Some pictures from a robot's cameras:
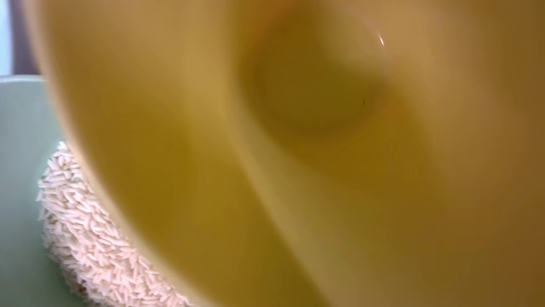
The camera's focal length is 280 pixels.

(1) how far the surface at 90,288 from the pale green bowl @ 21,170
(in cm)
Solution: Approx. 6.2 cm
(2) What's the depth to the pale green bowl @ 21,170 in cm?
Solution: Approx. 11.3 cm
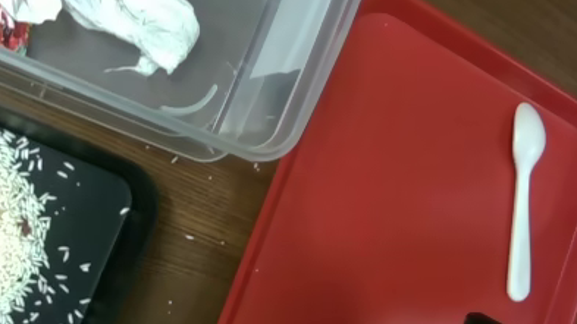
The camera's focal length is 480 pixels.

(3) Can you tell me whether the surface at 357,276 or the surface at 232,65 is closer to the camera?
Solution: The surface at 232,65
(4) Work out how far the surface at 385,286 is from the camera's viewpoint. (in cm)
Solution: Approx. 35.6 cm
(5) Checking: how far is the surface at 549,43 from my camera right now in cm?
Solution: Approx. 42.1 cm
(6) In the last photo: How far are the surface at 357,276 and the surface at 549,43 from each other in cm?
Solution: Approx. 25.6 cm
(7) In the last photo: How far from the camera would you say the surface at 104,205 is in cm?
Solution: Approx. 27.2 cm
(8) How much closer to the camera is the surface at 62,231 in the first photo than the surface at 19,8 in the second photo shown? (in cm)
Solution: 10.4 cm
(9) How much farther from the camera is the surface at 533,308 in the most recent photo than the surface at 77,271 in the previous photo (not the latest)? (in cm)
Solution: 28.9 cm
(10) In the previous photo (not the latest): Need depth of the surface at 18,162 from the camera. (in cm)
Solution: Approx. 11.2 cm
